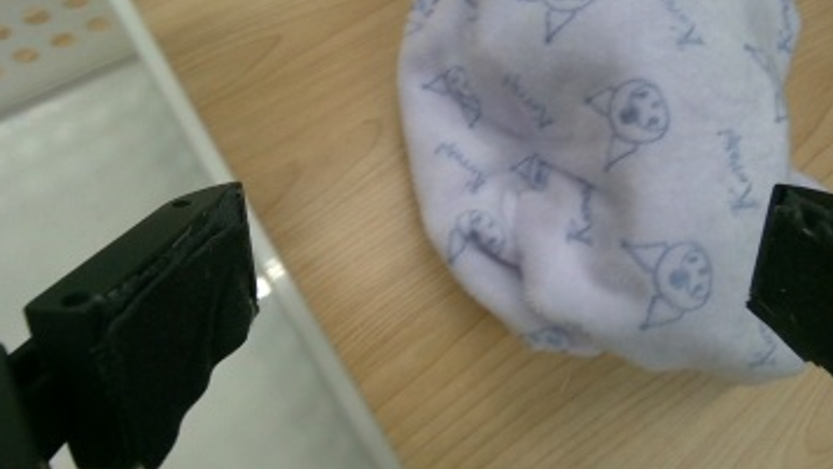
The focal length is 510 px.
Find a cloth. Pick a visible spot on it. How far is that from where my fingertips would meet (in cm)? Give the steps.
Where the fingertips would meet: pixel (495, 200), depth ≈ 11.2 cm
Cloth: pixel (603, 24), depth ≈ 16.4 cm
Ahead = object depth − fingertip depth = 16.4 − 11.2 = 5.2 cm
Right of the fingertips ≈ 4.0 cm
Down from the fingertips ≈ -5.6 cm
Total distance = √(ahead² + right² + down²) = √(5.2² + 4.0² + (-5.6)²) = 8.6 cm
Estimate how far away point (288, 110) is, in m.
0.233
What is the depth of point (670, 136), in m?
0.158
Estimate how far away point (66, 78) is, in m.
0.220
